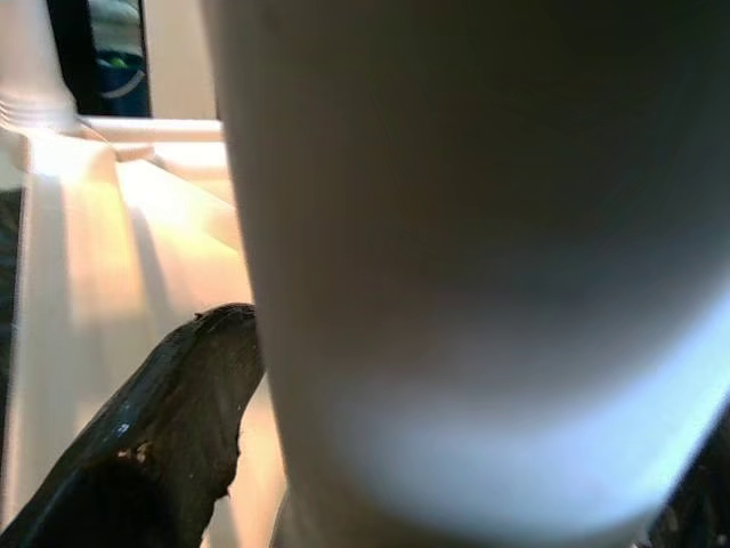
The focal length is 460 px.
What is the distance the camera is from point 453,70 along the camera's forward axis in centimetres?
4.9

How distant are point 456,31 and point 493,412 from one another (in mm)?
45

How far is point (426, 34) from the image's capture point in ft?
0.17

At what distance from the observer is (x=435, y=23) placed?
50mm

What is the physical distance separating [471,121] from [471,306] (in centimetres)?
2.2

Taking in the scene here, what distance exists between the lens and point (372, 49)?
0.198ft

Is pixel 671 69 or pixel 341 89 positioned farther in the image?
pixel 341 89

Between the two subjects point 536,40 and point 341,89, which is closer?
point 536,40

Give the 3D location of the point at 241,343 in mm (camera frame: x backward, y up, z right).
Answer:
(-80, -13, -21)

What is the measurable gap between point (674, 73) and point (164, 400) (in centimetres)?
6.8

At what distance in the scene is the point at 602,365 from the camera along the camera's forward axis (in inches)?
2.29

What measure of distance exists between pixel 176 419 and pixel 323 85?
0.172ft

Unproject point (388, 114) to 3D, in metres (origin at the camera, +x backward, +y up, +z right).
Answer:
(-0.059, 0.020, 0.003)

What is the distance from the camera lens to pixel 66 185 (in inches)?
11.11

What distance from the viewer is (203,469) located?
6.7 centimetres

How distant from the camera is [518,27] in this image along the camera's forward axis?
0.146 ft

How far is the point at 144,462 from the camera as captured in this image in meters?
0.06

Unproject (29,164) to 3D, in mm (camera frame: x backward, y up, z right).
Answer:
(-287, 65, -209)
